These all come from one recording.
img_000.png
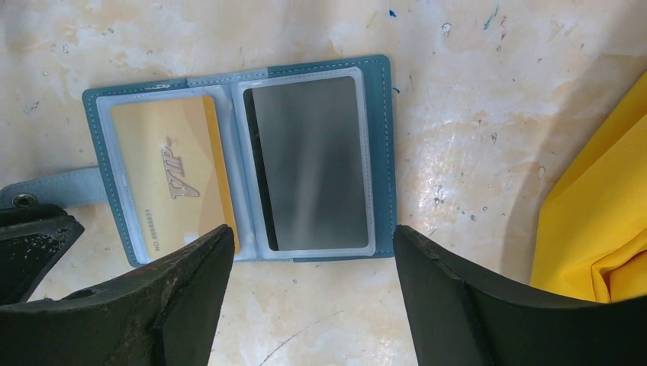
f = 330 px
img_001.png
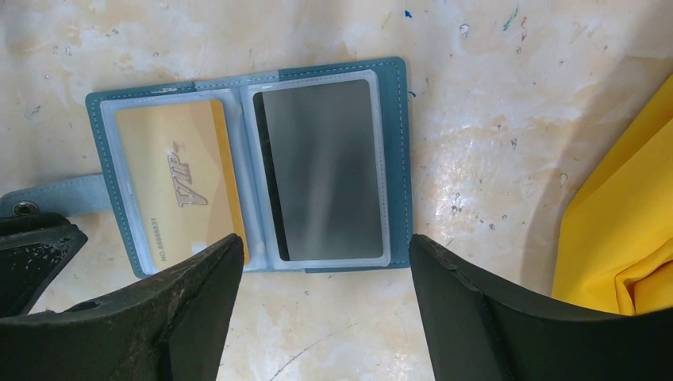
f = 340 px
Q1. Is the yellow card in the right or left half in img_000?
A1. Left

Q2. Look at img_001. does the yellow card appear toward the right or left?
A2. Left

